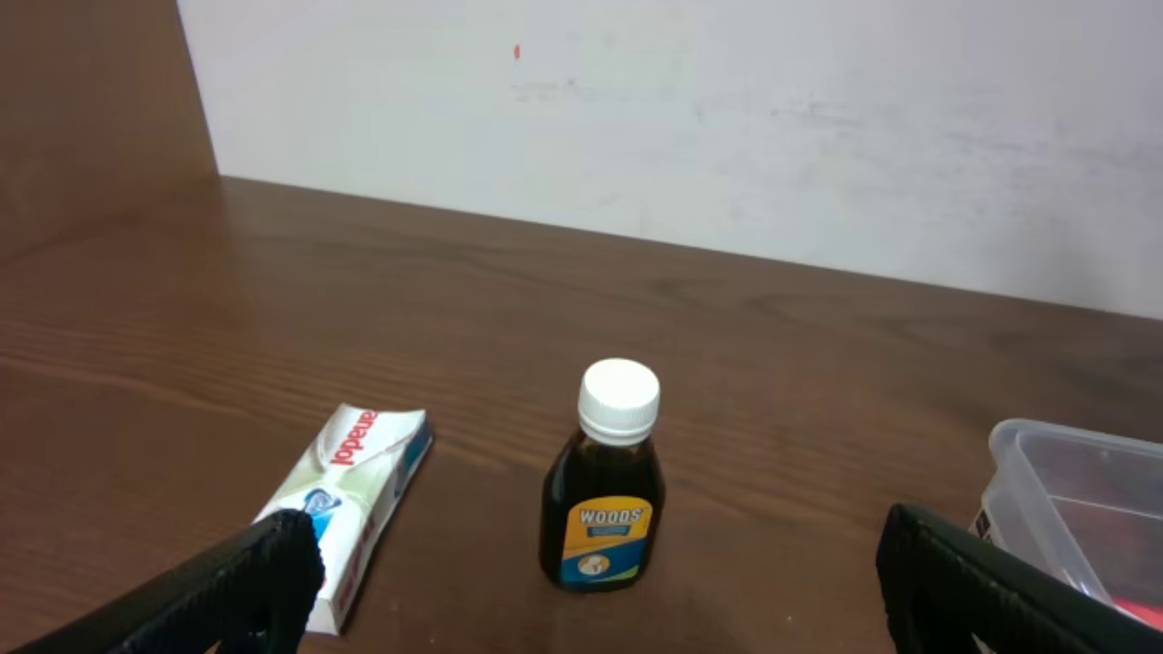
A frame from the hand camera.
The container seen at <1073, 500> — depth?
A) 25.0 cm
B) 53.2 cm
A)
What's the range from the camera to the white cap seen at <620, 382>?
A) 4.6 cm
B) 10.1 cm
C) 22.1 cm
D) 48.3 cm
C)
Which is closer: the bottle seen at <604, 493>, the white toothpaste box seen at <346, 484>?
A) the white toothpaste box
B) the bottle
B)
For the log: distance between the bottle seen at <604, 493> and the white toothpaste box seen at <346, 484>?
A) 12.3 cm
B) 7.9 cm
A)
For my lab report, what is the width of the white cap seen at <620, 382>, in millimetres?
28 mm
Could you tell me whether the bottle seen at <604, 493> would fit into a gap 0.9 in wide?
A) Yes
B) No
B)
